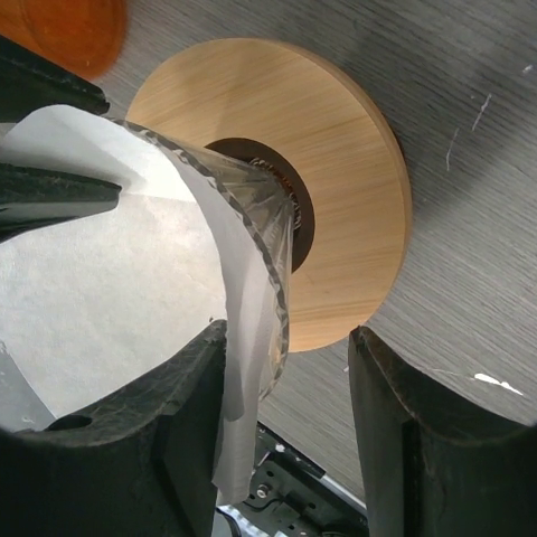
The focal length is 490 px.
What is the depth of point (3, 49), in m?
0.119
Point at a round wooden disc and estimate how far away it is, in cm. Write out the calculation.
Pixel: (241, 88)
Edge pixels: (202, 43), (383, 299)
Span in the image = √((383 - 202)² + (299 - 43)²) = 314 px
Actual span ≈ 10.6 cm
Distance = focal length × actual span / span in the image = 490 × 10.6 / 314 = 16.5 cm
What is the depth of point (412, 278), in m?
0.268
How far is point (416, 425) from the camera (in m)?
0.070
